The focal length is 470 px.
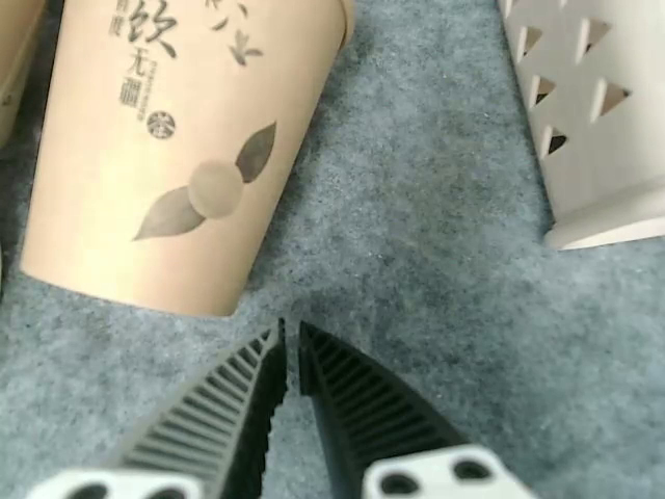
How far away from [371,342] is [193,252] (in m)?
0.06

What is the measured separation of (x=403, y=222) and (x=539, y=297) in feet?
0.16

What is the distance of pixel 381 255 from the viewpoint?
151 mm

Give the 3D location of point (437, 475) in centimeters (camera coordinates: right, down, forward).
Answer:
(1.7, 3.5, 7.1)

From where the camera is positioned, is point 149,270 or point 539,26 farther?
point 539,26

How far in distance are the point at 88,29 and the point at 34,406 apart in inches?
4.01

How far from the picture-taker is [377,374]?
101mm

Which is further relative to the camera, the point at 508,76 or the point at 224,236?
the point at 508,76

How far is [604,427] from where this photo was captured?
148 millimetres

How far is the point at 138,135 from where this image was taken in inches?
4.19

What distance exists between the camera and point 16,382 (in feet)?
0.44

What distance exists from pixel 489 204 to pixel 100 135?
4.58 inches

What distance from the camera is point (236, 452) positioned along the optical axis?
8.2 centimetres

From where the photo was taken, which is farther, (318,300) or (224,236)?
(318,300)

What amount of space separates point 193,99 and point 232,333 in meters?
0.07

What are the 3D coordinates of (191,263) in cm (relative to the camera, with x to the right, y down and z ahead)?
(-3.2, 0.5, 11.5)

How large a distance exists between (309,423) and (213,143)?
8.4cm

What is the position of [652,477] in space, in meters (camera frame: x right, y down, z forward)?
(0.104, 0.073, 0.147)

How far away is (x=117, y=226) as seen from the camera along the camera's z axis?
10.8 cm

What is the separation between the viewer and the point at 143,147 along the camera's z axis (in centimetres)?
10.7

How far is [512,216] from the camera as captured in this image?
0.15 meters
